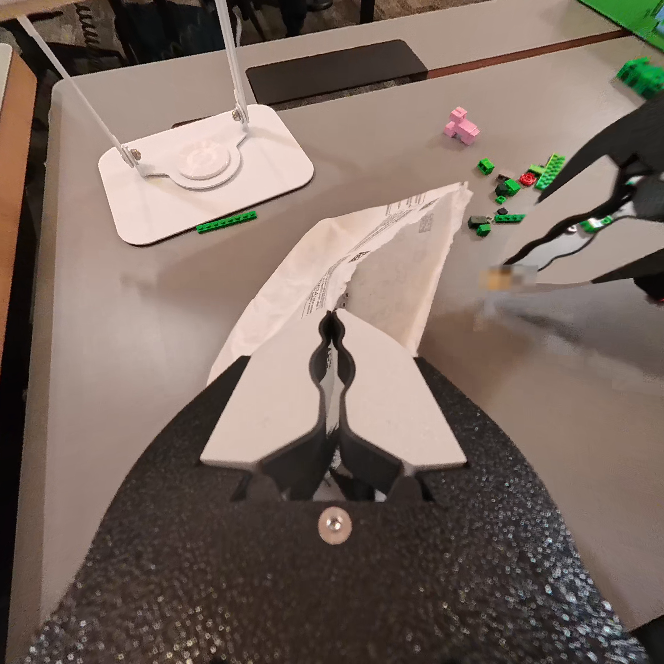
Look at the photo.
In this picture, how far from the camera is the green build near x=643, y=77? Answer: 14.6 inches
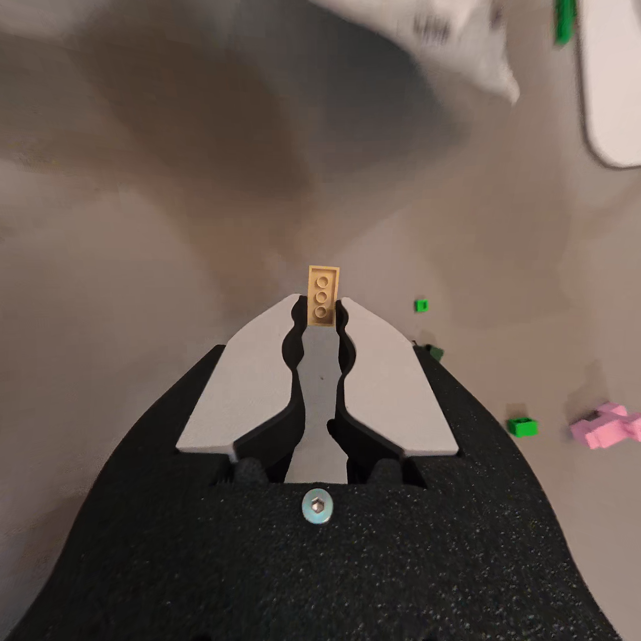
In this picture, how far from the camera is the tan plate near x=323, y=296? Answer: 5.6 inches
